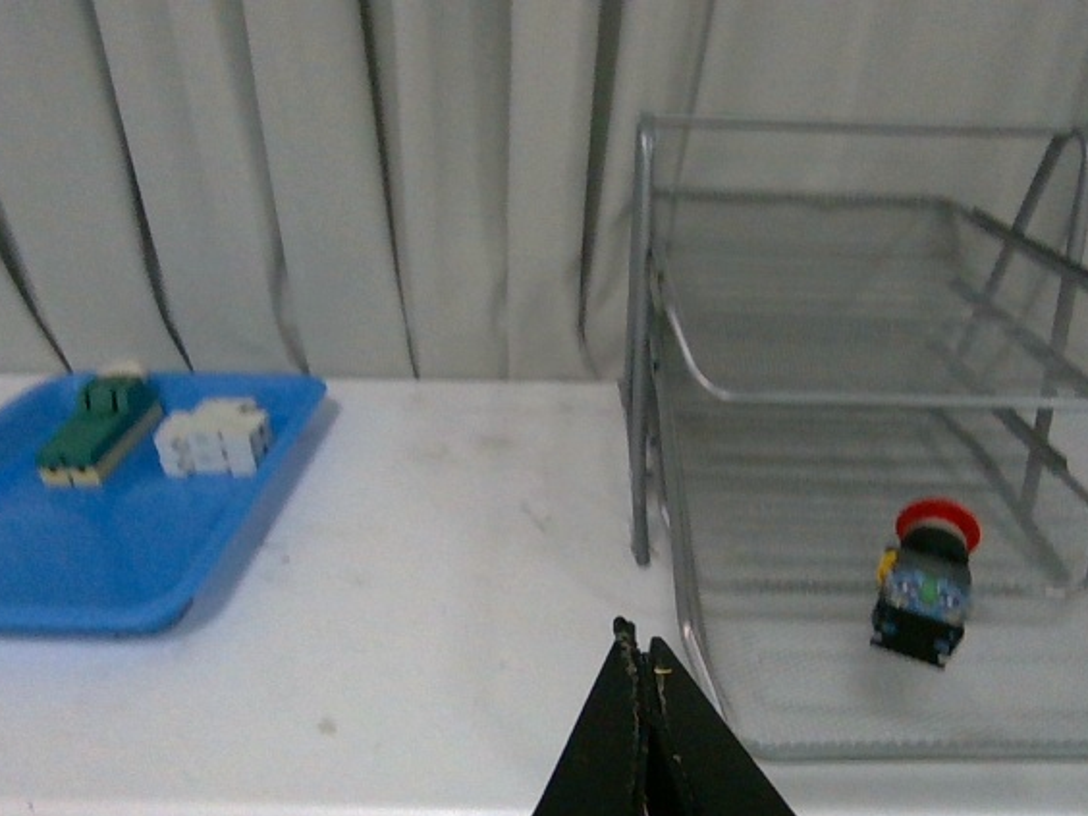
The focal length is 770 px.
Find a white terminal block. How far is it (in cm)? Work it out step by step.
Location: (222, 435)
Endpoints: (155, 439), (270, 435)
Size in pixels = √((270 − 155)² + (439 − 435)²) = 115 px
True size ≈ 8.5 cm
Distance = focal length × true size / size in pixels = 770 × 8.5 / 115 = 56.9 cm
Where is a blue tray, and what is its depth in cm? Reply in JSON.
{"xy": [16, 535], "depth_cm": 53.7}
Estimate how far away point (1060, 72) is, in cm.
57.5
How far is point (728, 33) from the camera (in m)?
0.562
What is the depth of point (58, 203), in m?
0.639
